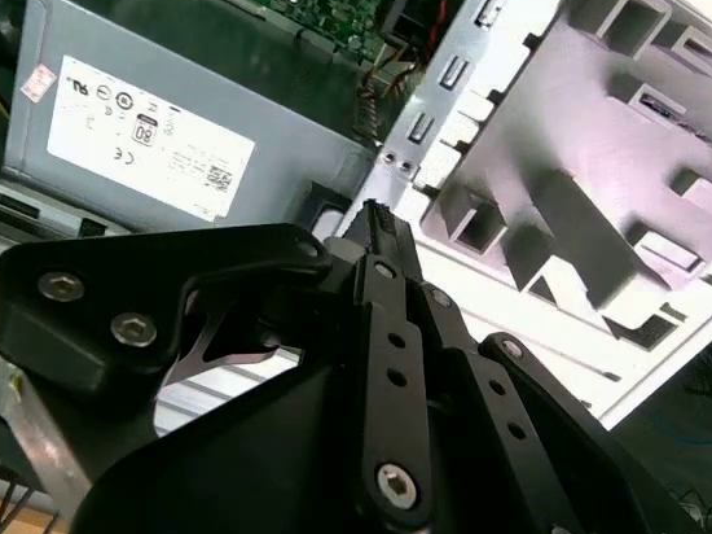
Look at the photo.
* **lens-to-spot at pixel [1, 371] distance:** 8cm.
* **the spot at pixel [293, 70] camera range:** 25cm.
* **depth reading for the spot at pixel [77, 163]:** 21cm.
* **the spot at pixel [196, 275] z distance from camera:** 9cm.
* **nearer to lens (the spot at pixel [376, 313] / the spot at pixel [124, 331]):** The spot at pixel [124, 331].
* **the spot at pixel [194, 64] depth:** 19cm.
